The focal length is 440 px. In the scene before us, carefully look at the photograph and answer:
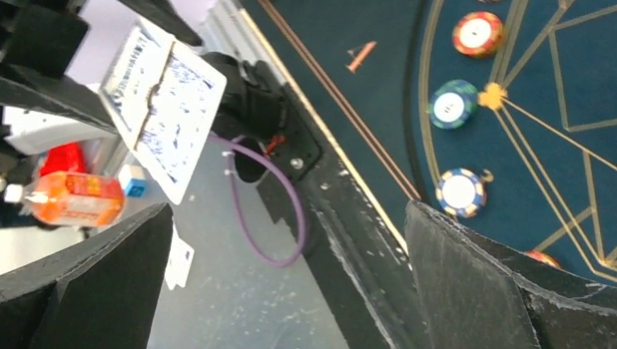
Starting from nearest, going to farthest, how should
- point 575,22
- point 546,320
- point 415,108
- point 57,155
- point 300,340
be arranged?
point 546,320 < point 575,22 < point 415,108 < point 300,340 < point 57,155

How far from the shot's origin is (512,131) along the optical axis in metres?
0.38

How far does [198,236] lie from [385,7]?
431 millimetres

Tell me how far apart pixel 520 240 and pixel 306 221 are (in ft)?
0.79

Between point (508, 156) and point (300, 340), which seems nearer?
point (508, 156)

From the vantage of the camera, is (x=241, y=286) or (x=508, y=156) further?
(x=241, y=286)

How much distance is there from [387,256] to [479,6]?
259 mm

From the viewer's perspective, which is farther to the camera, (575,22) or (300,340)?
(300,340)

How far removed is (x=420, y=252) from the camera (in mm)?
134

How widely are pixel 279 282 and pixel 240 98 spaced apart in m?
0.23

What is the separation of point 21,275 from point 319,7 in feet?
1.78

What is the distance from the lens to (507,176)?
0.37 meters

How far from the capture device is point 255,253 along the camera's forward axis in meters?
0.58

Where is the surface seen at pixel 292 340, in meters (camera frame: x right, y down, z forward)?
(-0.020, 0.195, 0.516)

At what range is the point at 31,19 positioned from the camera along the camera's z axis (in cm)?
22.8

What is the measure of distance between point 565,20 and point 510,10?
48 millimetres

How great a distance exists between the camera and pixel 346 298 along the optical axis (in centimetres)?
47.1

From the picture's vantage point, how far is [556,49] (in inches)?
14.10

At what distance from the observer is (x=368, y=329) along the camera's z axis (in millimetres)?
447

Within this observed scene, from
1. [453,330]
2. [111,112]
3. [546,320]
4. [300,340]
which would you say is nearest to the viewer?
[546,320]

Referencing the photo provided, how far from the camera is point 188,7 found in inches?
28.77

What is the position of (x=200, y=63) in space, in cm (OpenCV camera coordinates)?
(-5.1, -5.3, 20.1)

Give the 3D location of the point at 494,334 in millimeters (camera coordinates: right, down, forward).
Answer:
(37, 32, 88)
